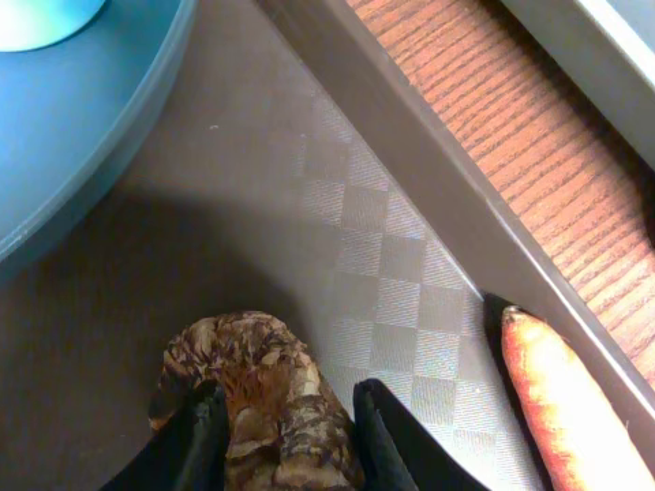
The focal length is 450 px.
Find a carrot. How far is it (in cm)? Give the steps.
Position in the image: (562, 411)
Opposite edges: (528, 429), (601, 388)
Size in the image = √((601 - 528)² + (429 - 388)²) = 84 px
Physical size ≈ 2.0 cm
Distance from the camera = focal length · physical size / size in the image = 450 · 2.0 / 84 = 10.7 cm
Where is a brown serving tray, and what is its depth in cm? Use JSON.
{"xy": [399, 274], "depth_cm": 12.5}
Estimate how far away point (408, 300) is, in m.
0.124
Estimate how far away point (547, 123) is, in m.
0.139
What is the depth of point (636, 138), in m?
0.130
